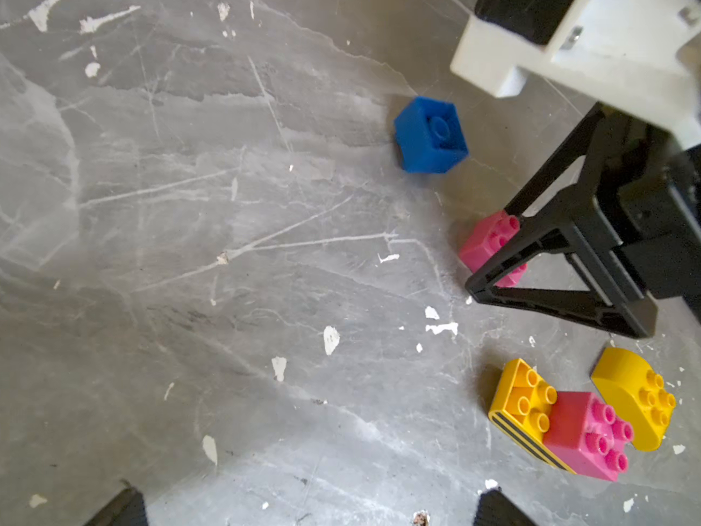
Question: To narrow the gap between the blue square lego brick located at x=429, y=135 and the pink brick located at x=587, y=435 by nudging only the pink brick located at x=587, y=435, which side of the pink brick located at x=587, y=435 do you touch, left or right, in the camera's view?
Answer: right

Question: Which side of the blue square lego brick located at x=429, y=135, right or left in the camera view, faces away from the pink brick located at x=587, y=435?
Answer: left

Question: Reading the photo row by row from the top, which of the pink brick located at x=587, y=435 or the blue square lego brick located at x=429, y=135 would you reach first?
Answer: the blue square lego brick

